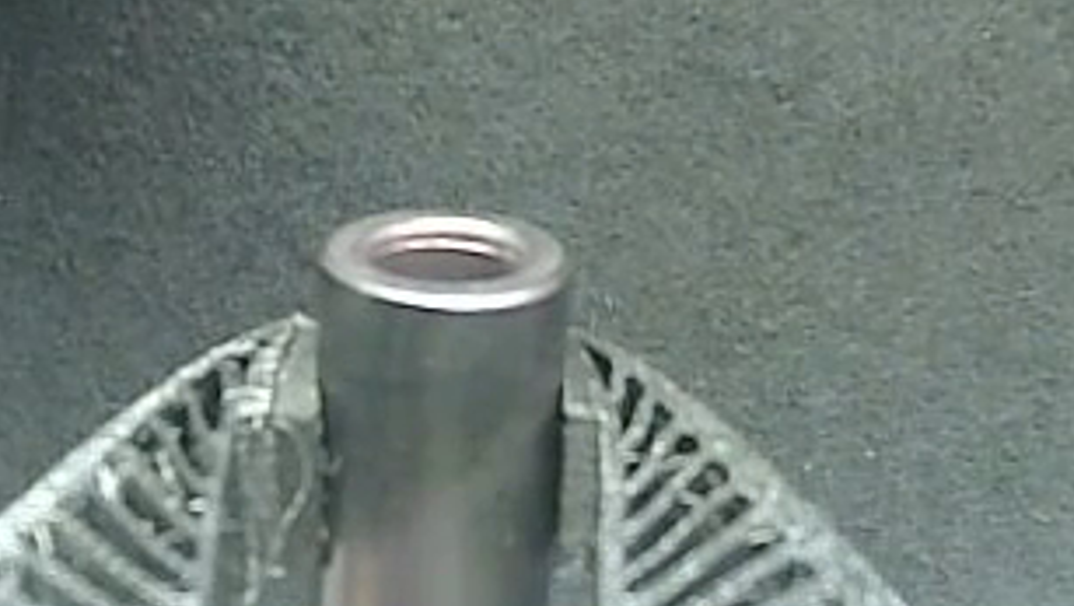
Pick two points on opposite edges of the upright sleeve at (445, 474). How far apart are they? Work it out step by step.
True span ≈ 1.8 cm
Endpoints: (320, 469), (561, 480)
Apparent span = √((561 − 320)² + (480 − 469)²) = 241 px
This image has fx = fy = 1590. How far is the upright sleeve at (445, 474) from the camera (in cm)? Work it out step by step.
Distance from the camera = focal length × true span ÷ apparent span = 1590 × 1.8 ÷ 241 = 11.9 cm
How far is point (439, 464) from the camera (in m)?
0.117
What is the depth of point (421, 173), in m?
0.242
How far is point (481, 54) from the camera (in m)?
0.244
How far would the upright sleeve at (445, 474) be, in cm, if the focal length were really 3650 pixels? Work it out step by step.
Distance from the camera = focal length × true span ÷ apparent span = 3650 × 1.8 ÷ 241 = 27.3 cm
